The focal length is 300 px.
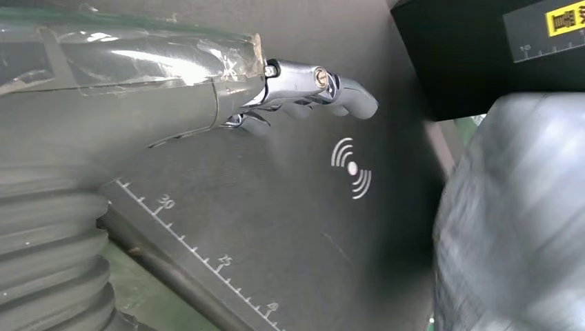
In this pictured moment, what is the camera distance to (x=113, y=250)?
13.2 cm

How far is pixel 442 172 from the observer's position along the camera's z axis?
0.349 meters

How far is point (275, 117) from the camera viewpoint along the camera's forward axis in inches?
7.52

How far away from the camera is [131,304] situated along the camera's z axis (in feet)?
0.451

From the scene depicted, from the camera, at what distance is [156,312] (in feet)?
0.473
